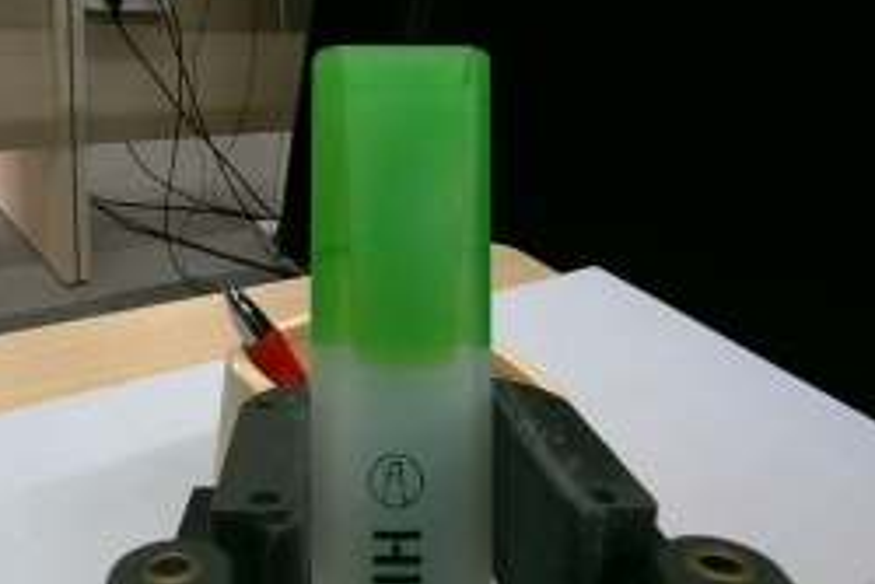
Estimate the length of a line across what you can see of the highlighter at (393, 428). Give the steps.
Physical size: about 2.1 cm
Endpoints: (313, 428), (488, 428)
Apparent size = 488 - 313 = 175 px
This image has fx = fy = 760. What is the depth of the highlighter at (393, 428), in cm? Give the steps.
Distance = focal length * physical size / apparent size = 760 * 2.1 / 175 = 9.1 cm
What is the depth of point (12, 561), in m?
0.285
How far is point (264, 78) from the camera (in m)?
1.730
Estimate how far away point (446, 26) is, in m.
1.301
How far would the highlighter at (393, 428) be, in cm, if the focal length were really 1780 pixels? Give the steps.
Distance = focal length * physical size / apparent size = 1780 * 2.1 / 175 = 21.4 cm
